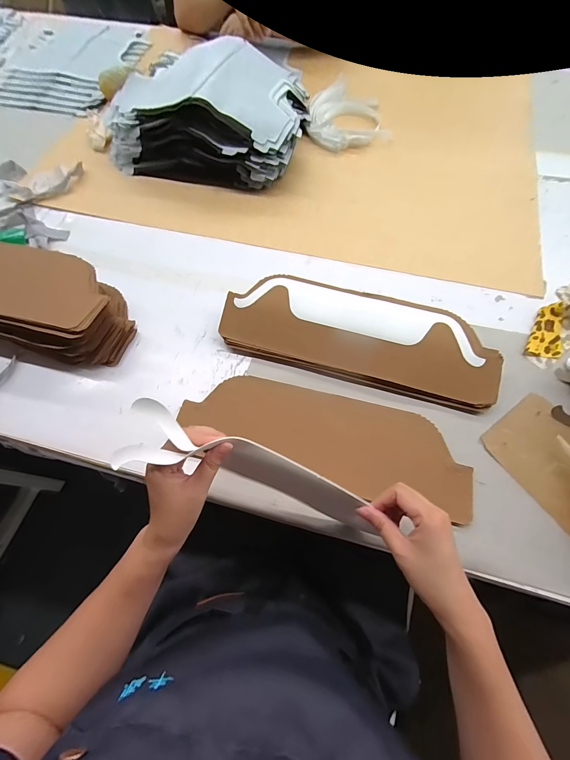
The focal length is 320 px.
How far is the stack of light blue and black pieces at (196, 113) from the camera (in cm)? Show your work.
Opposite edges: (110, 113), (306, 113)
Physical size ≈ 42.5 cm
Size in pixels = 306 - 110 = 196 px
Distance from the camera = focal length · physical size / size in pixels = 320 · 42.5 / 196 = 69.4 cm
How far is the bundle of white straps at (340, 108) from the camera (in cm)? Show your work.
Opposite edges: (305, 131), (386, 131)
Physical size ≈ 19.3 cm
Size in pixels = 386 - 305 = 81 px
Distance from the camera = focal length · physical size / size in pixels = 320 · 19.3 / 81 = 76.2 cm
